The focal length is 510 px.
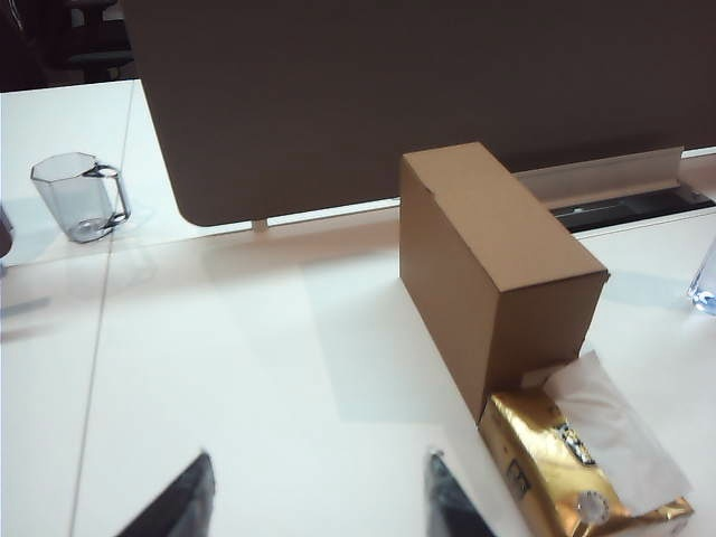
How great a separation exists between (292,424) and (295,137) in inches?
14.13

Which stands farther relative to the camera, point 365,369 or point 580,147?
point 580,147

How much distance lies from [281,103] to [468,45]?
243mm

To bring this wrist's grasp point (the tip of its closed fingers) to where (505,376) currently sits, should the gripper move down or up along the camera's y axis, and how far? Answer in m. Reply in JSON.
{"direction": "down", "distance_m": 0.054}

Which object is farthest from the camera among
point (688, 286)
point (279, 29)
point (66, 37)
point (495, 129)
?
point (66, 37)

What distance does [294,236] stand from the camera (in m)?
0.728

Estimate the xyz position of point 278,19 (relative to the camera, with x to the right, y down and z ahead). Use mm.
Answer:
(-97, -272, 555)

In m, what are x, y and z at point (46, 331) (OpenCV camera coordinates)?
(-0.364, 0.070, 0.578)

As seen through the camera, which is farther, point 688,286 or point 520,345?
point 688,286

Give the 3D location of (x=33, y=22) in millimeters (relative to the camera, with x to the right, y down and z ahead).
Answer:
(-1602, -1183, 2421)

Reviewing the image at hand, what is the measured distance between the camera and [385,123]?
67.1 centimetres

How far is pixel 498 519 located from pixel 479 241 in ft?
0.745

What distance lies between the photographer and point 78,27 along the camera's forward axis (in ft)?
9.321

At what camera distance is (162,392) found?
513mm

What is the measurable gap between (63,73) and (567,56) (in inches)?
101.31

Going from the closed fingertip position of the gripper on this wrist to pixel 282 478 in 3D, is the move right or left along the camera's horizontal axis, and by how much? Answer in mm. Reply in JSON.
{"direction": "left", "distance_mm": 64}

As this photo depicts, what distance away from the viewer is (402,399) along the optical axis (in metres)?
0.506

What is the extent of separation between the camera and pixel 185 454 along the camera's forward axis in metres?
0.460

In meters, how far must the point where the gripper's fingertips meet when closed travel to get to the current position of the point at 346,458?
0.385

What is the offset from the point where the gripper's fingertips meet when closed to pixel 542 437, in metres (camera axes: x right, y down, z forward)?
(0.147, 0.095, 0.308)

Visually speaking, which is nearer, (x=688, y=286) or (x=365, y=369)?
(x=365, y=369)

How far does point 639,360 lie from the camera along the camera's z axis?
54.5 centimetres

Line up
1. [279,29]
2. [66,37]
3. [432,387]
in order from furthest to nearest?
[66,37] → [279,29] → [432,387]

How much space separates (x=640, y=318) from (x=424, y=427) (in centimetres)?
30.3

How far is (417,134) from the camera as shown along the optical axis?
69.7 cm

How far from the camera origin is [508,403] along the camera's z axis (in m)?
0.433

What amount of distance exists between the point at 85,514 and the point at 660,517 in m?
0.443
